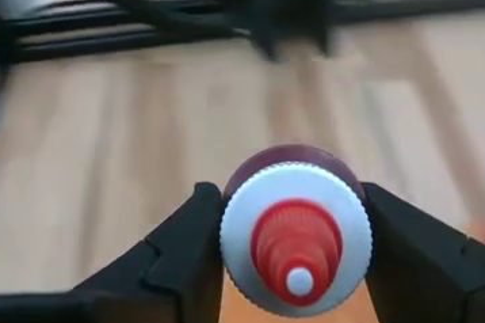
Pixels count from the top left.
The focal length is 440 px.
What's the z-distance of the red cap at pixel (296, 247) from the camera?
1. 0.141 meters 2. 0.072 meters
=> 2.
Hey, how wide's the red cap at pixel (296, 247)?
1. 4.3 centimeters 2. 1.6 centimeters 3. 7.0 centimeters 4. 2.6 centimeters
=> 2.
